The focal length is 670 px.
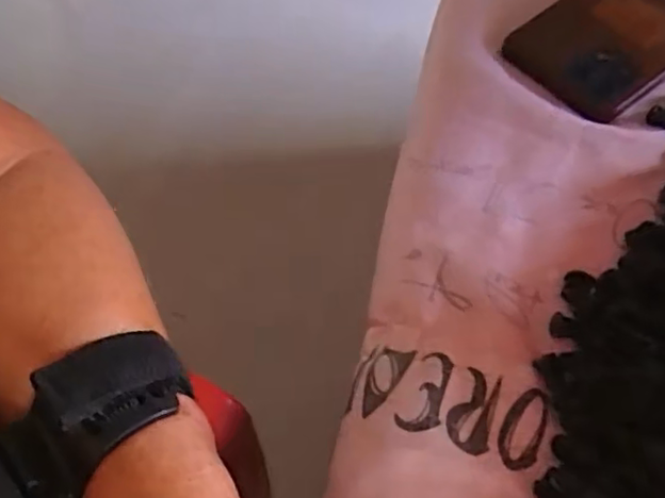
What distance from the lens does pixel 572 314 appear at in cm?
29.8

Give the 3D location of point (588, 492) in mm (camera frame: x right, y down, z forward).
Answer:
(91, 87, 253)

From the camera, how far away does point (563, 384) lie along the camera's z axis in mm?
279

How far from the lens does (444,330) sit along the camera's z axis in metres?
0.290

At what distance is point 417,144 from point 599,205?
9.1cm

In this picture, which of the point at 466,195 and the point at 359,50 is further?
the point at 359,50

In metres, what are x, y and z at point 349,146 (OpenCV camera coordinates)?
(0.020, -0.135, 0.866)

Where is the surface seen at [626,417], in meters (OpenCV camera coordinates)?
(0.110, 0.063, 0.265)

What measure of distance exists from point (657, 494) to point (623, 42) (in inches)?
9.31

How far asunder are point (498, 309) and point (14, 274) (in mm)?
198

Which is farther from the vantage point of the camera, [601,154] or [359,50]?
[359,50]

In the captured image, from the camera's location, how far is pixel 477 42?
14.63 inches

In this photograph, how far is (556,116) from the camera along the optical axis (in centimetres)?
35.4

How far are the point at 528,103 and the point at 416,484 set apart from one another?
20.4 centimetres

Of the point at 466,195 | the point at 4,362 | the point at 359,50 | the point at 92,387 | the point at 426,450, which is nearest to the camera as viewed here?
the point at 92,387

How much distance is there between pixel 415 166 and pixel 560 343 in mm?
108

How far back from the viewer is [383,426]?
0.267 m

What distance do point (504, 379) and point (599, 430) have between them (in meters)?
0.038

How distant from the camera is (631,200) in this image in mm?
331

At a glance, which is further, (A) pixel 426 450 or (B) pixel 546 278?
(B) pixel 546 278

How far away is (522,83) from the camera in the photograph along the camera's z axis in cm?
36.1

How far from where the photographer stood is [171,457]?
197mm

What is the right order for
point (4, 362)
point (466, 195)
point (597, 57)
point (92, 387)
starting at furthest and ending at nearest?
point (597, 57), point (466, 195), point (4, 362), point (92, 387)
